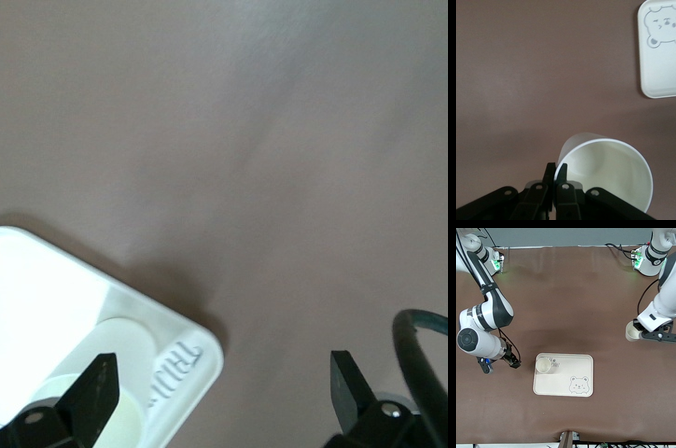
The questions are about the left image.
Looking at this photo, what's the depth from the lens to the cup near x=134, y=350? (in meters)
Approximately 0.28m
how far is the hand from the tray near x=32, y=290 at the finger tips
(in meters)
Approximately 0.21m
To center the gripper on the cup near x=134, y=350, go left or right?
Left
